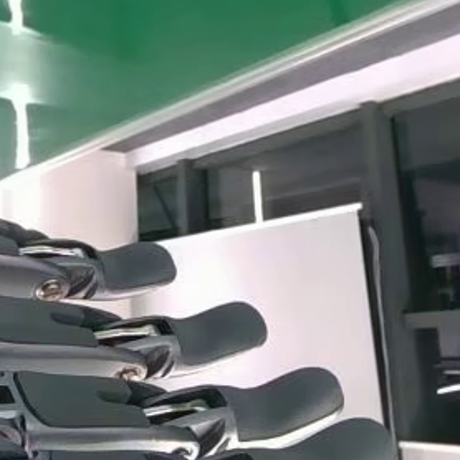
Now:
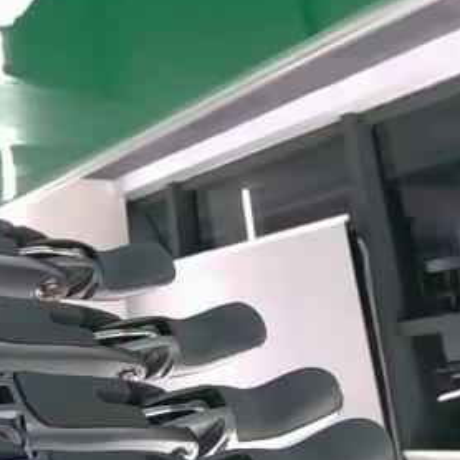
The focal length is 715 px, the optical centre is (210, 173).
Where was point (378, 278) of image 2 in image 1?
[386, 269]
